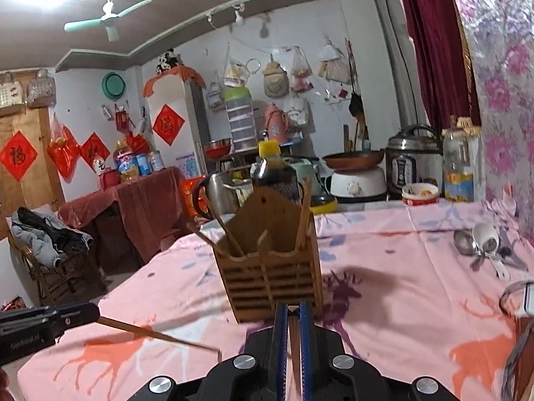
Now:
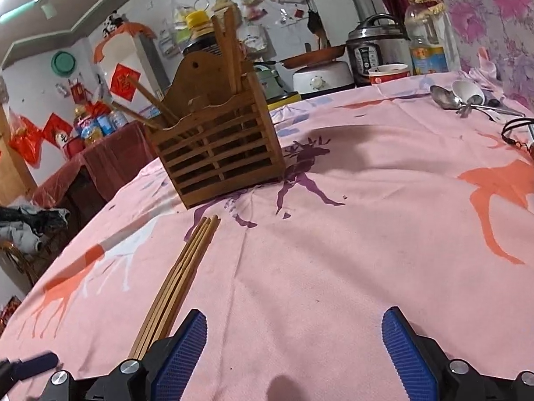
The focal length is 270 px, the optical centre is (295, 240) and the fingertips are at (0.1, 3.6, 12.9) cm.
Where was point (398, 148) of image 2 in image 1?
[415, 309]
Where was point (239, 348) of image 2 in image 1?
out of view
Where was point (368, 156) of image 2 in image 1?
[390, 313]
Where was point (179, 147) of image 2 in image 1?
[242, 276]
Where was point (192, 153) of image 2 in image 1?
[253, 284]
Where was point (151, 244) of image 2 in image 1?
[205, 347]
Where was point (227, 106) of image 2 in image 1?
[289, 258]
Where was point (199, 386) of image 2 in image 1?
out of view
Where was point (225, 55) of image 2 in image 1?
[296, 218]
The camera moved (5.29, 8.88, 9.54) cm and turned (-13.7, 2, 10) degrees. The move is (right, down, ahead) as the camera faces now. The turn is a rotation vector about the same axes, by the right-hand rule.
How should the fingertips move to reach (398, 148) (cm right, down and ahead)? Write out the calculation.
Match in image 1: (415, 309)
Lens distortion: too large to triangulate
Depth ≈ 28.7 cm
Right of the camera ≈ 12.1 cm
Down from the camera ≈ -10.7 cm
Offset = (right, down, depth) - fingertips = (12.1, -10.7, 28.7) - (0.1, 3.6, 12.9) = (12.0, -14.3, 15.8) cm
Would the fingertips close on that exact spot? no
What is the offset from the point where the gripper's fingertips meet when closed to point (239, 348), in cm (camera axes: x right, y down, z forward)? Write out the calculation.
Match in image 1: out of view, so can't triangulate
Depth ≈ 14.9 cm
Right of the camera ≈ -3.3 cm
Down from the camera ≈ 6.4 cm
Offset = (right, down, depth) - fingertips = (-3.3, 6.4, 14.9) - (0.1, 3.6, 12.9) = (-3.4, 2.8, 2.0) cm
Would the fingertips close on that exact spot? no
